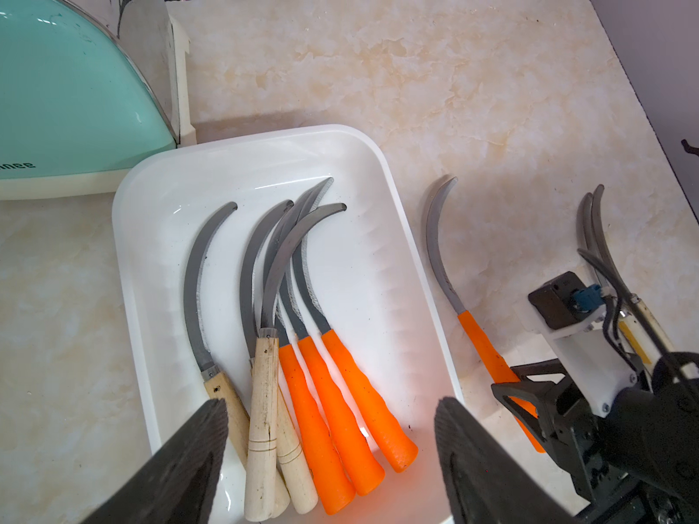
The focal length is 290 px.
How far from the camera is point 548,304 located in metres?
0.24

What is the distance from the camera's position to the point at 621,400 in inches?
9.14

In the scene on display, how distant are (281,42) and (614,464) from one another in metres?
0.51

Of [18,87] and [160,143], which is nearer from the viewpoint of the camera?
[18,87]

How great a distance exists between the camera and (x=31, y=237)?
0.829 feet

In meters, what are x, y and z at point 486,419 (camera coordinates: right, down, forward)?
(0.158, 0.171, 0.363)

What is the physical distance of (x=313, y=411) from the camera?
0.29 meters

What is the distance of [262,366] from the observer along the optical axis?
0.26 metres

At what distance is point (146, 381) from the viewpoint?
205mm

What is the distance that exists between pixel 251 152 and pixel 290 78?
0.486 feet

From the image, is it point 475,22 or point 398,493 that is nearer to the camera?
point 398,493

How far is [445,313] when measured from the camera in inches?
14.51

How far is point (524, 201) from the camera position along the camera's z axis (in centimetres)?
43.2

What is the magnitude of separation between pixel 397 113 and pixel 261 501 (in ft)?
1.37

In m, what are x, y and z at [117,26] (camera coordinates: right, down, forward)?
(-0.144, -0.136, 0.165)

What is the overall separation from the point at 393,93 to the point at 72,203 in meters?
0.39

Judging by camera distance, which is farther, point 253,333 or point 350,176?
point 350,176

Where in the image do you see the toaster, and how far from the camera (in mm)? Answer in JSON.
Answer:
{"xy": [19, 91], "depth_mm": 157}
